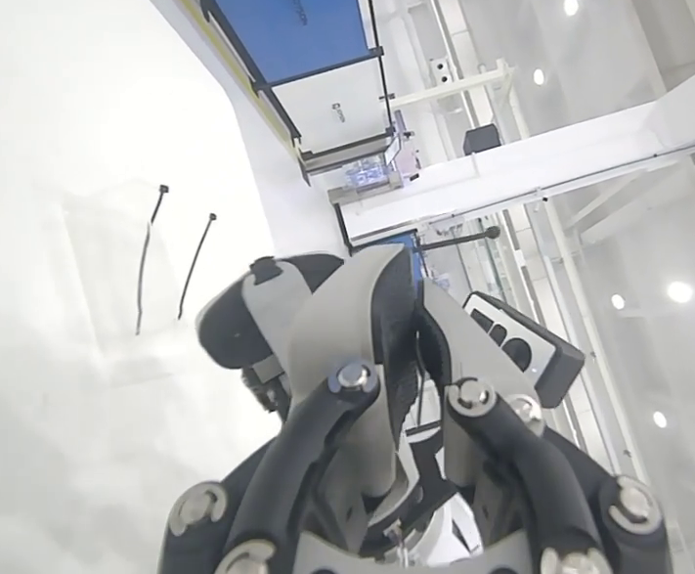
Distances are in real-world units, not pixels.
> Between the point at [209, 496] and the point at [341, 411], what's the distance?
2.9 cm
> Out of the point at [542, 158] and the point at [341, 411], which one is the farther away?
the point at [542, 158]
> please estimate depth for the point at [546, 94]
532.9 cm
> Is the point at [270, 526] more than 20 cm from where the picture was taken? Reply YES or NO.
NO
